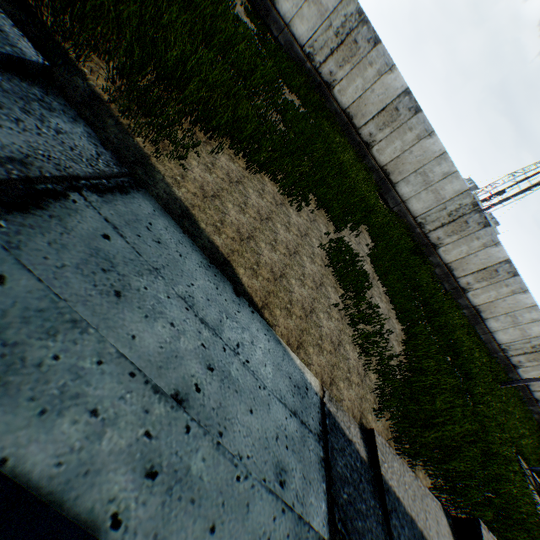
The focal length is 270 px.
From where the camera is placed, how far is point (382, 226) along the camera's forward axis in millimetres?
11414

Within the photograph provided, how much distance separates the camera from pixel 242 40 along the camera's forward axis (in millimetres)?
9453

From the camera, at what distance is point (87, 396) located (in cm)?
191

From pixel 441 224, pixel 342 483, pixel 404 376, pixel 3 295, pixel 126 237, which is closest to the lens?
pixel 3 295

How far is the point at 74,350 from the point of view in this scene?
6.48 feet

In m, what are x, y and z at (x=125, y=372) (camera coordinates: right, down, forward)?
(-1.15, 0.81, 2.14)

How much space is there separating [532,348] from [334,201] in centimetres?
1877

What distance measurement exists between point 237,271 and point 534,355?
23194 millimetres

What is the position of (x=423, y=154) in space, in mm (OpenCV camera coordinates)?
(8158, -6102, 14305)

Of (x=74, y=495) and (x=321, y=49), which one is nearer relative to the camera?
(x=74, y=495)

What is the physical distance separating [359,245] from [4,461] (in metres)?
9.67

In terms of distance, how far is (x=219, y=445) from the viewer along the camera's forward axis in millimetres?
2418

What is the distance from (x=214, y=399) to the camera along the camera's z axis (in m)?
2.67

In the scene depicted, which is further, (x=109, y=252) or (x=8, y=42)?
(x=8, y=42)

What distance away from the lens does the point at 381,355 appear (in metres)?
6.81

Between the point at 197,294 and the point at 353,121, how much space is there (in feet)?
49.1

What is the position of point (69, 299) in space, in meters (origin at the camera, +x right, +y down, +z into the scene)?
(-1.56, 0.23, 2.10)

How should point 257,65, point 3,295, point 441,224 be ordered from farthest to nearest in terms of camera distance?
1. point 441,224
2. point 257,65
3. point 3,295

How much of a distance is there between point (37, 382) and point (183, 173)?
3788 mm

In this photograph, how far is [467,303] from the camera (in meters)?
17.6

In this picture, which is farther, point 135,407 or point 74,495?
point 135,407

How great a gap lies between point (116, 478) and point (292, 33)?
1790cm

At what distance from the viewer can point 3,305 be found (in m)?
1.81
